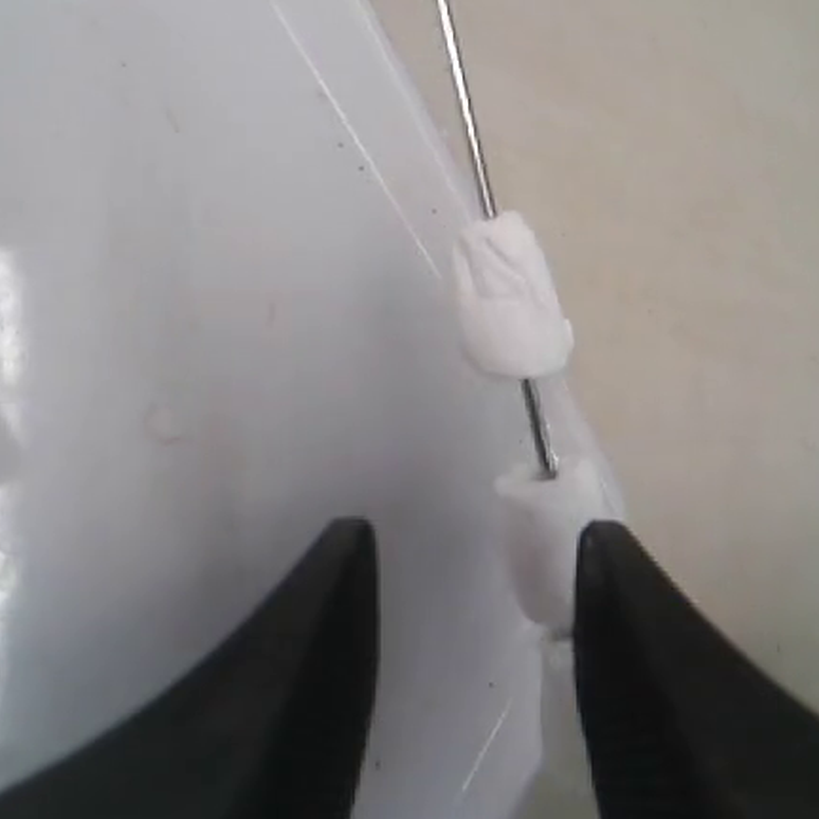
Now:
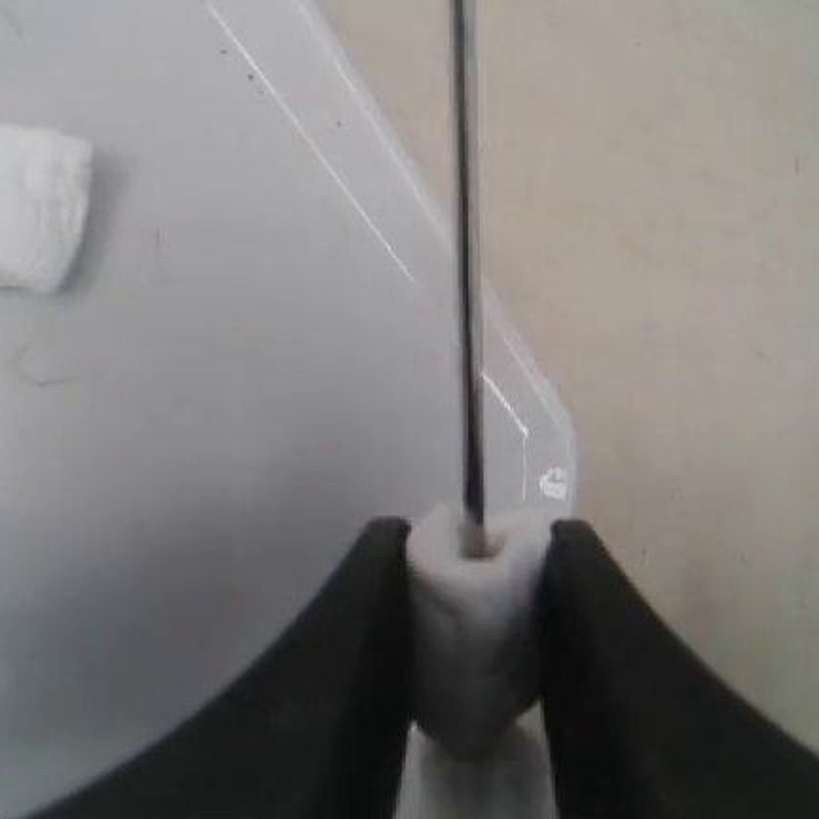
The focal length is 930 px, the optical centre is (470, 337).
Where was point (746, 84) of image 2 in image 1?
[802, 181]
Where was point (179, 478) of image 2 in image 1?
[271, 533]
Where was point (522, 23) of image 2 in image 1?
[600, 121]
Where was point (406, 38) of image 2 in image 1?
[497, 133]
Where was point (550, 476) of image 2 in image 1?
hidden
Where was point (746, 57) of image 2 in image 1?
[803, 156]
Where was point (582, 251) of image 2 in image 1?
[643, 335]
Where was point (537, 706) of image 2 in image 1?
moved
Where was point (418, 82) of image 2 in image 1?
[504, 173]
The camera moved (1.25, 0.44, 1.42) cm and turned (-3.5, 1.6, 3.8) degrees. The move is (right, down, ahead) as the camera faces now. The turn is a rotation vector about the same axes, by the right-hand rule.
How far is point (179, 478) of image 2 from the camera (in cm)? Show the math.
Match in image 1: (271, 533)
Lens distortion: small
With the camera's turn undone = (271, 533) rotated by (3.5, -1.6, -3.8) degrees = (258, 489)
Disparity in x = 258 - 179 = 79 px
Pixels from centre = 258 - 470 = -212 px
Depth = (focal length * move right - pixels from centre * move ahead) / disparity = (930 * 1.25 - (-212) * 1.42) / 79 = (1162.5 - (-301.04)) / 79 = 1463.54 / 79 = 18.5 cm
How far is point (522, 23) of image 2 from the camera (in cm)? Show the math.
Match in image 1: (600, 121)
Lens distortion: small
With the camera's turn undone = (600, 121) rotated by (3.5, -1.6, -3.8) degrees = (559, 54)
Disparity in x = 559 - 522 = 37 px
Pixels from centre = 559 - 470 = 89 px
Depth = (focal length * move right - pixels from centre * move ahead) / disparity = (930 * 1.25 - 89 * 1.42) / 37 = (1162.5 - 126.38) / 37 = 1036.12 / 37 = 28.0 cm
